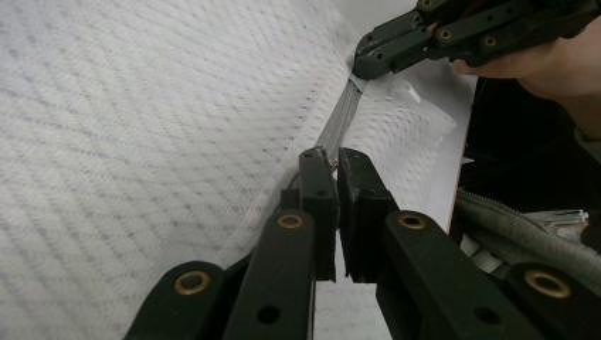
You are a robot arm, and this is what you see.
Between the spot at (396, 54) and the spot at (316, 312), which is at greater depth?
The spot at (396, 54)
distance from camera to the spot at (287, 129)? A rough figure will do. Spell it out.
Fourteen centimetres
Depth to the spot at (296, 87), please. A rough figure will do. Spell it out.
Fifteen centimetres
